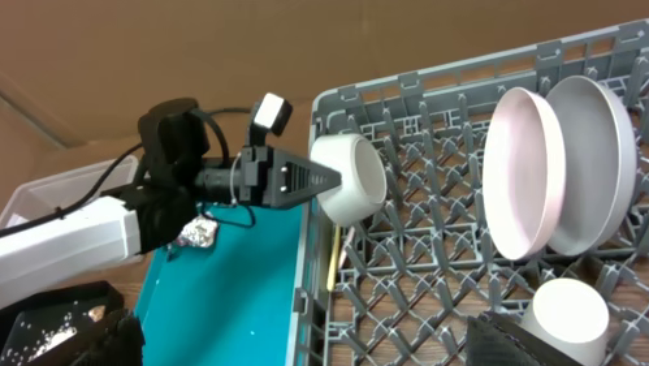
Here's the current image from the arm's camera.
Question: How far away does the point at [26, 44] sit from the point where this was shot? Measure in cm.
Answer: 80.9 cm

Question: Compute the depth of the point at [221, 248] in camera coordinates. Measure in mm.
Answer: 693 mm

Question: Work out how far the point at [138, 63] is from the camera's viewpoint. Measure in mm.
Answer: 814 mm

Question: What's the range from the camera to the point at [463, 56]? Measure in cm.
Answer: 72.2 cm

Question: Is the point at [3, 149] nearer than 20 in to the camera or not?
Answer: No

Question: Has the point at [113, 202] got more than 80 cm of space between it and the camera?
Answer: No

